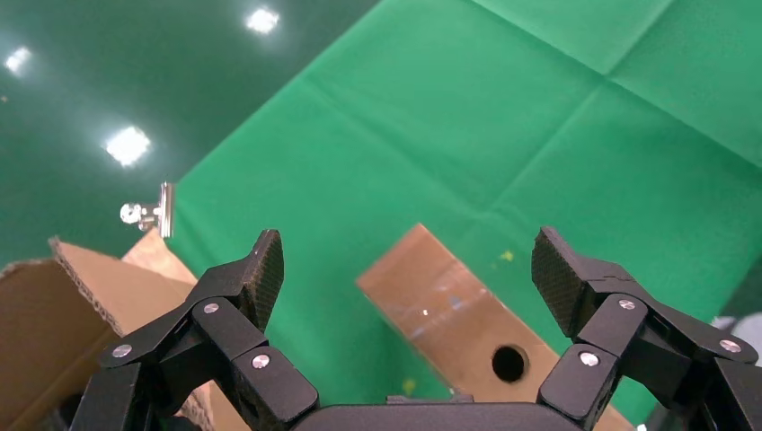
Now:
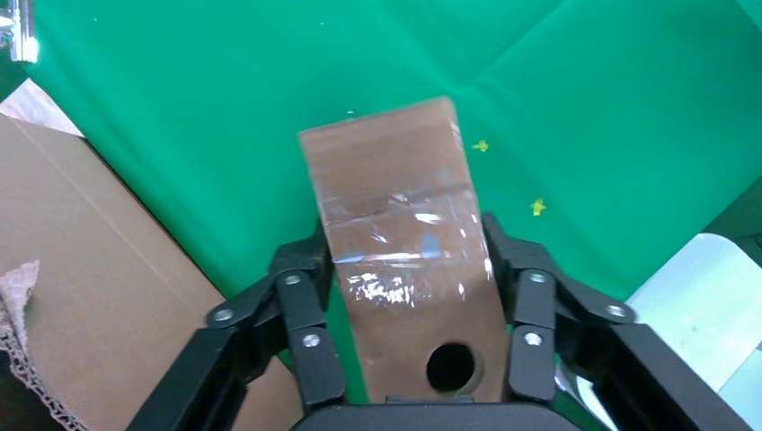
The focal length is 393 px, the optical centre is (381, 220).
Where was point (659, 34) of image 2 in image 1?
[631, 152]
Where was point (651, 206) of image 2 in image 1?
[671, 289]
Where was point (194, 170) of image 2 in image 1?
[281, 302]
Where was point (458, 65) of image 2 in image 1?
[476, 197]
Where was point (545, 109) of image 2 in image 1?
[554, 220]
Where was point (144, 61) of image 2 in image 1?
[245, 226]
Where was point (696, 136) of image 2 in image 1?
[692, 224]
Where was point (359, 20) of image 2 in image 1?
[397, 176]
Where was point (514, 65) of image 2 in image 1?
[520, 190]
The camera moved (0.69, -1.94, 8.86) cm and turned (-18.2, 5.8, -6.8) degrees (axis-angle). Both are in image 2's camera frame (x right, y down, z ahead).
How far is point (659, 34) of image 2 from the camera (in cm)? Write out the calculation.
Same point in image 1: (631, 152)
Lens distortion: small
With the camera's turn undone = (631, 152) rotated by (18.2, -5.8, 6.8) degrees = (613, 51)
Shift in x = 613 - 659 = -46 px
Pixels from centre = 613 - 381 = 232 px
Depth = (focal length * move right - pixels from centre * move ahead) / shift = (393 * 0.69 - 232 * 8.86) / (-46) = (271.17 - 2055.52) / (-46) = -1784.35 / (-46) = 38.8 cm
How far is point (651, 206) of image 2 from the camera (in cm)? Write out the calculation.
Same point in image 1: (671, 289)
Lens distortion: small
With the camera's turn undone = (671, 289) rotated by (18.2, -5.8, 6.8) degrees = (607, 192)
Shift in x = 607 - 651 = -44 px
Pixels from centre = 607 - 381 = 226 px
Depth = (focal length * move right - pixels from centre * move ahead) / shift = (393 * 0.69 - 226 * 8.86) / (-44) = (271.17 - 2002.36) / (-44) = -1731.19 / (-44) = 39.3 cm
